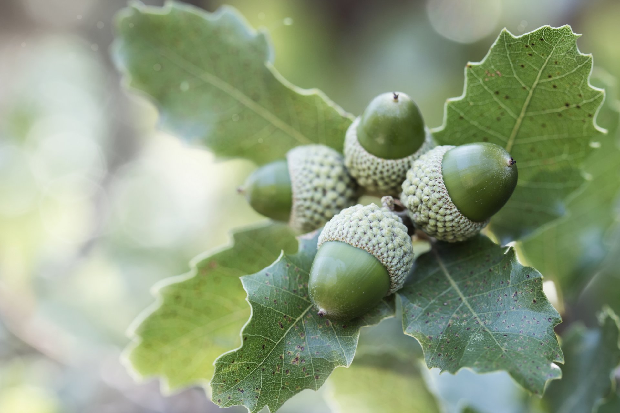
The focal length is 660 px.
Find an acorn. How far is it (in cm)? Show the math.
Pixel: (302, 187)
Opposite edges: (239, 192), (355, 181)
Apparent size = sqrt((355 - 239)**2 + (192 - 181)**2) = 117 px
Actual size ~ 2.5 cm
Depth = focal length * actual size / apparent size = 660 * 2.5 / 117 = 14.1 cm
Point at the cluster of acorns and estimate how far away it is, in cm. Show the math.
Pixel: (372, 228)
Opposite edges: (296, 229), (506, 152)
Apparent size = sqrt((506 - 296)**2 + (229 - 152)**2) = 224 px
Actual size ~ 4.2 cm
Depth = focal length * actual size / apparent size = 660 * 4.2 / 224 = 12.4 cm
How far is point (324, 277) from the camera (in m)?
0.116
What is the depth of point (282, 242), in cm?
15.9
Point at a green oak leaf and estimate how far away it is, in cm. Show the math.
Pixel: (530, 120)
Opposite edges: (530, 33), (530, 231)
Apparent size = 231 - 33 = 198 px
Actual size ~ 3.8 cm
Depth = focal length * actual size / apparent size = 660 * 3.8 / 198 = 12.7 cm
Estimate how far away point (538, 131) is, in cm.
12.8
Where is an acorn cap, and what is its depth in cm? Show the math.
Pixel: (435, 200)
Opposite edges: (417, 160), (455, 241)
Apparent size = sqrt((455 - 417)**2 + (241 - 160)**2) = 89 px
Actual size ~ 1.7 cm
Depth = focal length * actual size / apparent size = 660 * 1.7 / 89 = 12.6 cm
